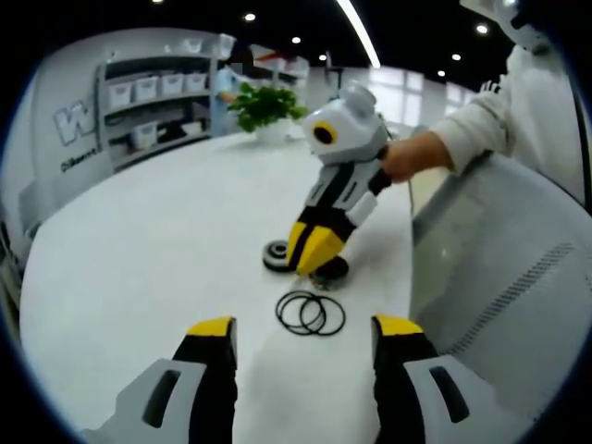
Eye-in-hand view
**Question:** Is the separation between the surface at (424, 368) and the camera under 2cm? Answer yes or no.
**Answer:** no

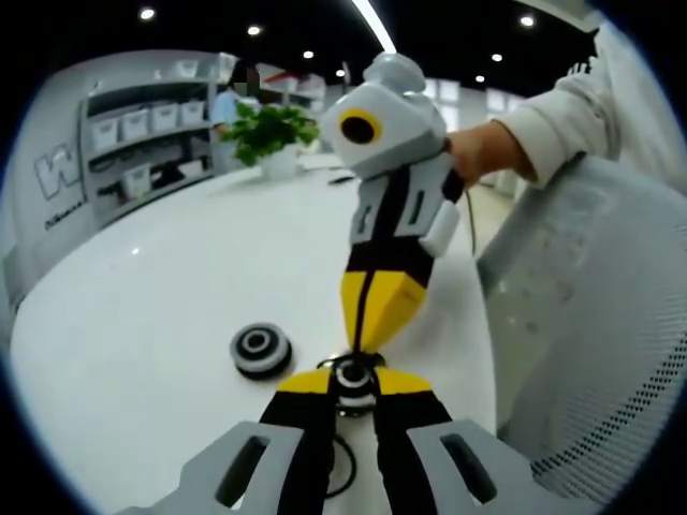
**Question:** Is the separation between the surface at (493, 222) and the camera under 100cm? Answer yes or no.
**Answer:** no

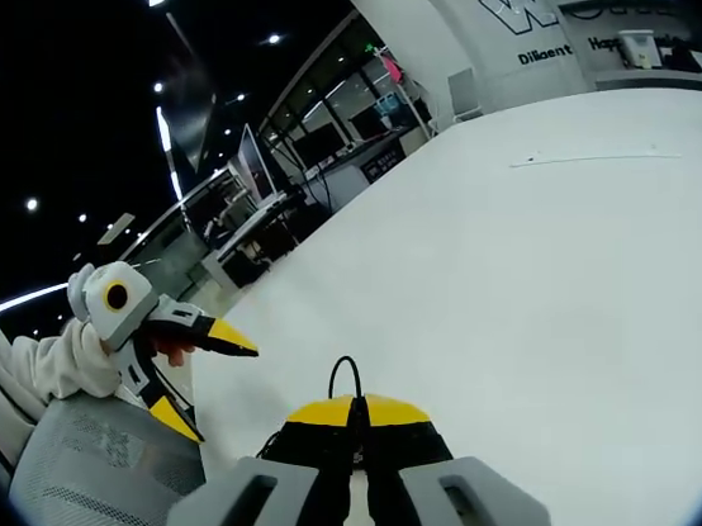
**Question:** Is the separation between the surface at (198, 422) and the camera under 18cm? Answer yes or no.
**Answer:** no

